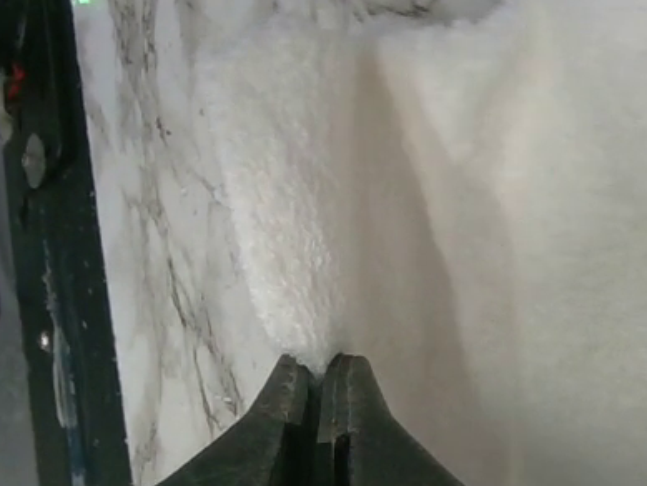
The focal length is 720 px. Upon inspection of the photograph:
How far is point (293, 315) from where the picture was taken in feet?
0.49

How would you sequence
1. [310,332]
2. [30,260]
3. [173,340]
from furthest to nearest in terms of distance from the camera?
[30,260]
[173,340]
[310,332]

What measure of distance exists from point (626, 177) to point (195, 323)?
0.637 feet

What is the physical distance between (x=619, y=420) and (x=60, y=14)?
14.46 inches

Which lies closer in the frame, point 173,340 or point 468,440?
point 468,440

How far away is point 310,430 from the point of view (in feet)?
0.35

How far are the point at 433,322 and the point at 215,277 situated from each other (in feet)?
0.43

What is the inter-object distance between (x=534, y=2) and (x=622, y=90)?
0.03 m

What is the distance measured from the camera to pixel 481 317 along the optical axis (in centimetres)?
16.4

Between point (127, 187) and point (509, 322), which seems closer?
point (509, 322)

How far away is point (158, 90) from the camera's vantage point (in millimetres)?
314

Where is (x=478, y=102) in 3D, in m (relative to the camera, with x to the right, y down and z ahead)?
(0.035, -0.031, 0.161)

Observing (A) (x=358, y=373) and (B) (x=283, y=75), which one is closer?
(A) (x=358, y=373)

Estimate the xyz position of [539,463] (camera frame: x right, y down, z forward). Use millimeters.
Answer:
(47, 48, 153)

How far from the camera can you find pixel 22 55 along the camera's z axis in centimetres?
41.6

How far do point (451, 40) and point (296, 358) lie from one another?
0.263 ft

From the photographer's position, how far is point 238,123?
160 millimetres

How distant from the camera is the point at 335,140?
15.9 cm

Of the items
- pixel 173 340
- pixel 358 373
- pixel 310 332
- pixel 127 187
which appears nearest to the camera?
pixel 358 373

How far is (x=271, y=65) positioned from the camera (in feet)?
0.53

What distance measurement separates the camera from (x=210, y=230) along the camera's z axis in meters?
0.28

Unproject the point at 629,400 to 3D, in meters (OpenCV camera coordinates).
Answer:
(0.060, 0.031, 0.137)
